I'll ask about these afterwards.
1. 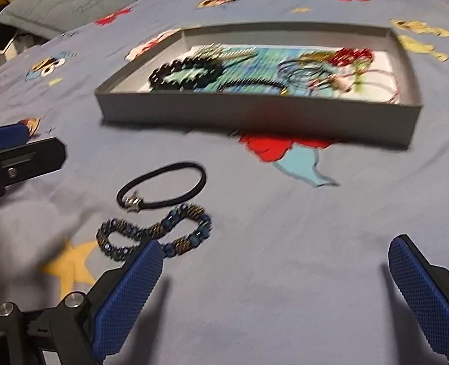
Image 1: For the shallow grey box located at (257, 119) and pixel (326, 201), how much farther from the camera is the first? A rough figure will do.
2 inches.
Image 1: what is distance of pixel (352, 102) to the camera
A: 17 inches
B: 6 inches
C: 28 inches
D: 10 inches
B: 6 inches
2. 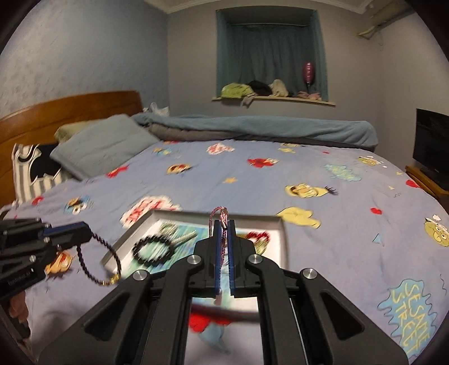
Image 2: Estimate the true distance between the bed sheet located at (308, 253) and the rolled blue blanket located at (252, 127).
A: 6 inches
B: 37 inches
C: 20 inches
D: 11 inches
B: 37 inches
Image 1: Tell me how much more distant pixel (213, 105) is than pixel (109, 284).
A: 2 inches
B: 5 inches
B: 5 inches
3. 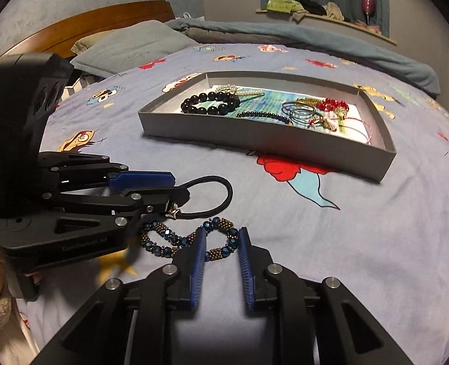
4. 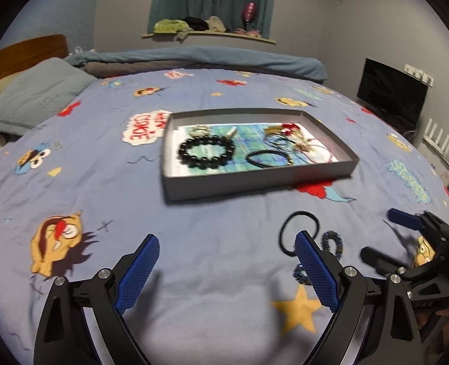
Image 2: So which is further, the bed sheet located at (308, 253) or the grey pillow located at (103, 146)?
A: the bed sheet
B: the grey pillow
B: the grey pillow
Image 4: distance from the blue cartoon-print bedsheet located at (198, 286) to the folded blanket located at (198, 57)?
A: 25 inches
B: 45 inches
B: 45 inches
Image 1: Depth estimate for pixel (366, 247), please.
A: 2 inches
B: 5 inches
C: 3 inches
B: 5 inches
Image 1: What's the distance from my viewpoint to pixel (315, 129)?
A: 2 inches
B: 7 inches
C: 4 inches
B: 7 inches
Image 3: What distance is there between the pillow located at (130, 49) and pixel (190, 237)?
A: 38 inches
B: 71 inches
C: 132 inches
A: 38 inches
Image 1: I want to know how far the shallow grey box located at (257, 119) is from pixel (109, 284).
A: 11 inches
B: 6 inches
B: 6 inches
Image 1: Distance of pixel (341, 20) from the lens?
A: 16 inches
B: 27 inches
A: 16 inches
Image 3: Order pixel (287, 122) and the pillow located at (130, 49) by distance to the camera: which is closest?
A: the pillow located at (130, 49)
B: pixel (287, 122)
B: pixel (287, 122)
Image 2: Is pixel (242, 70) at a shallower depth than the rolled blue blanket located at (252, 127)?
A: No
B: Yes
A: No
